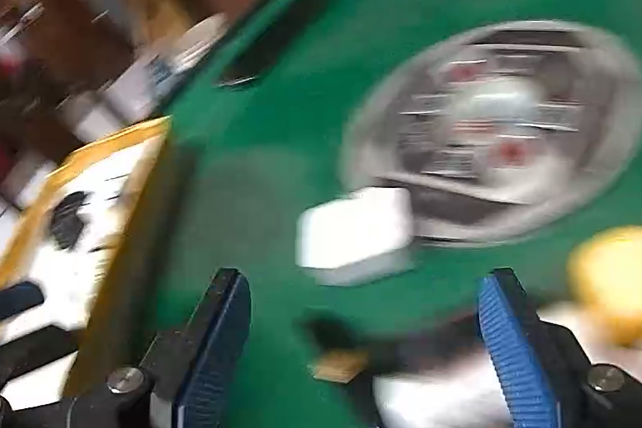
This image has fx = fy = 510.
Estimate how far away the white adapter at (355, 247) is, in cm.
27.5
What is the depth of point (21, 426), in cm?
6.1
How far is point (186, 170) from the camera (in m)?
0.433
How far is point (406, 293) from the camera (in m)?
0.243
